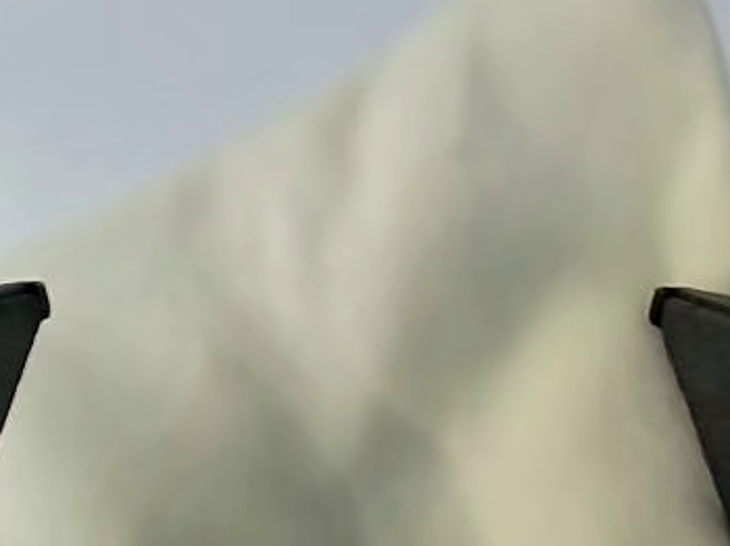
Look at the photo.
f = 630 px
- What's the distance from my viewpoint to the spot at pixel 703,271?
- 3.9 in
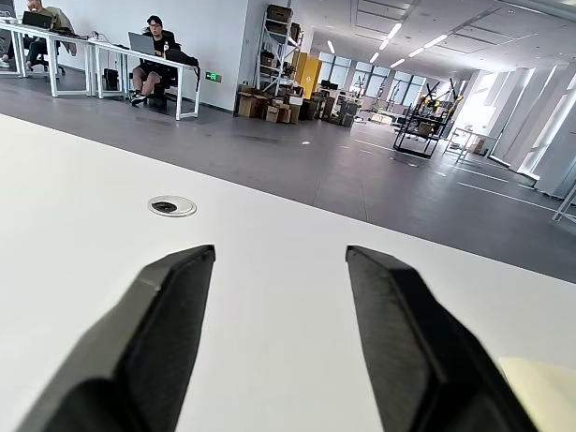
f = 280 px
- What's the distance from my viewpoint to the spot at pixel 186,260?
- 3.0 in
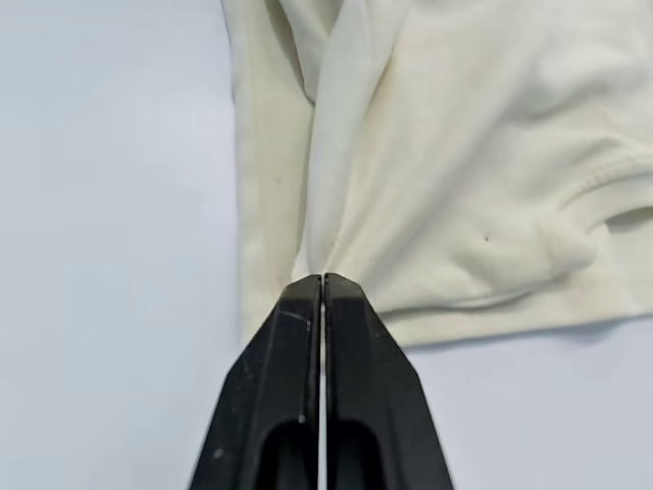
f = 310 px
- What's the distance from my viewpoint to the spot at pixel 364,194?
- 4.6 in
